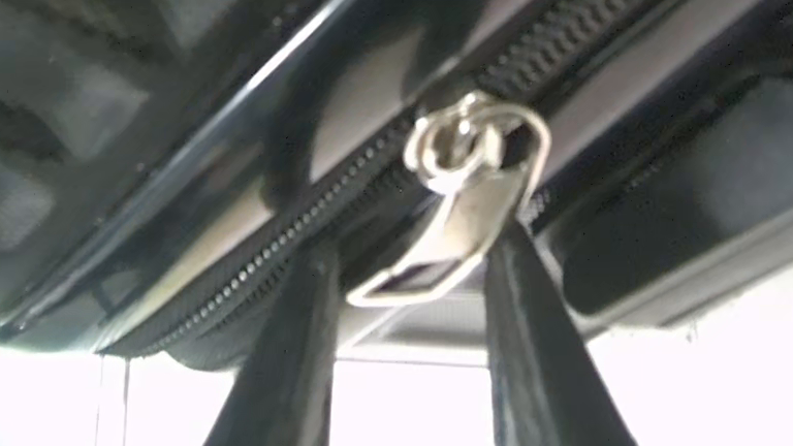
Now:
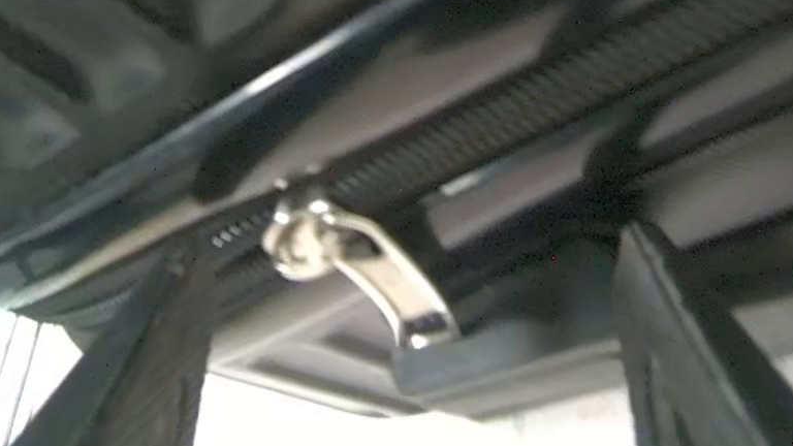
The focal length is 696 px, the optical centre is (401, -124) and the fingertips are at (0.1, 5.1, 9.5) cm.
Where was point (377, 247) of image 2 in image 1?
[537, 139]
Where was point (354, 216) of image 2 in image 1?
[510, 104]
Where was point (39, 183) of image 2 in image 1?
[109, 177]
